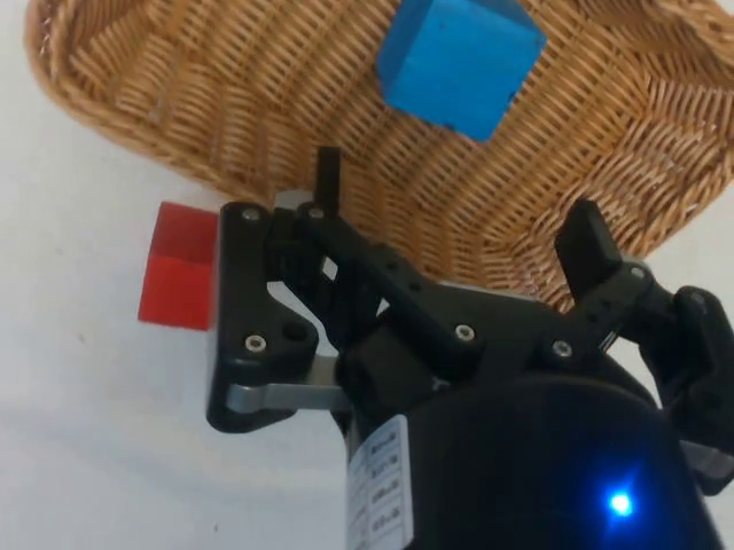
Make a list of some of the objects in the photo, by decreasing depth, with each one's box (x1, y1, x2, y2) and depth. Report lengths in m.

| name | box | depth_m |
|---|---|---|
| red cube | [139, 203, 218, 330] | 0.371 |
| brown wicker basket | [26, 0, 734, 306] | 0.361 |

